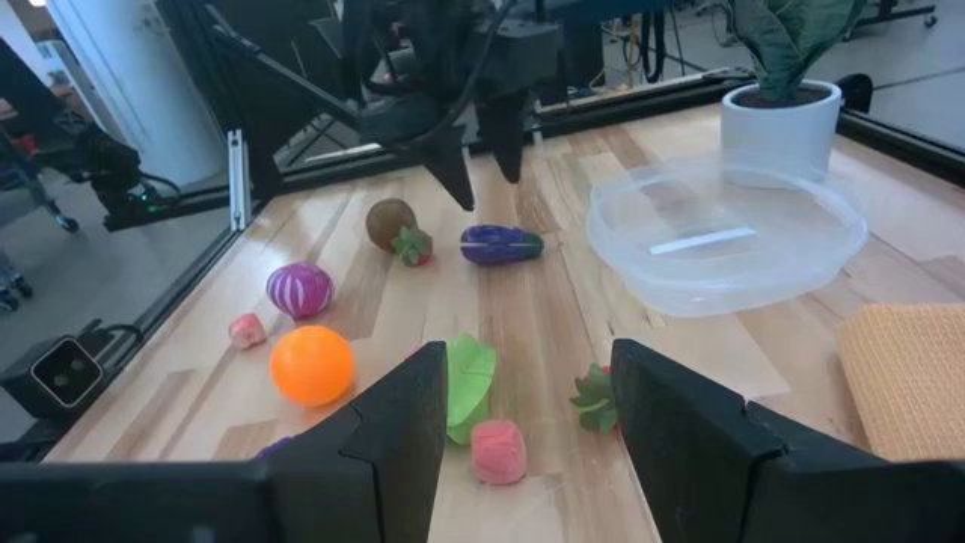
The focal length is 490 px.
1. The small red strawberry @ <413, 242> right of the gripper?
No
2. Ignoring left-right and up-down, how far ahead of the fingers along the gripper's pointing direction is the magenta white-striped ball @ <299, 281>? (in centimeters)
Close to 28.4 centimeters.
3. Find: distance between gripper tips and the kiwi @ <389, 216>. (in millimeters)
I'd put it at 402 millimeters.
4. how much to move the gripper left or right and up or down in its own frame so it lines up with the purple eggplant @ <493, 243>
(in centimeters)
To line the gripper up with the purple eggplant @ <493, 243> in its own frame, it should move 0.3 centimeters to the left and 7.0 centimeters down.
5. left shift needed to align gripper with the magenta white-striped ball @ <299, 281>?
Yes
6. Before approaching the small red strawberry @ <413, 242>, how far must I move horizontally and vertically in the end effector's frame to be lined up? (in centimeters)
To center the small red strawberry @ <413, 242> on the tool axis, the gripper moves 7.8 centimeters to the left and 7.7 centimeters down.
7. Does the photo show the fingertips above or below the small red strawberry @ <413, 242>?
The fingertips appear below the small red strawberry @ <413, 242> in the photo.
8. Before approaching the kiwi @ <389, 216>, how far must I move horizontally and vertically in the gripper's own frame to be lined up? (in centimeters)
The alignment correction needed for the kiwi @ <389, 216> in the gripper frame is 10.6 centimeters to the left and 6.1 centimeters down.
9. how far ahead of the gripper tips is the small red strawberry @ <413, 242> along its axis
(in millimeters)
Roughly 345 millimeters.
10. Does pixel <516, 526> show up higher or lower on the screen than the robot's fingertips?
Pixel <516, 526> is lower in the photo.
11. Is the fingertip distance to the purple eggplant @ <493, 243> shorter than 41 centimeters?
Yes
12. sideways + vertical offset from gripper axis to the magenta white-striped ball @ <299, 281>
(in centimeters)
It's 16.6 centimeters to the left and 9.2 centimeters down in the gripper's frame.
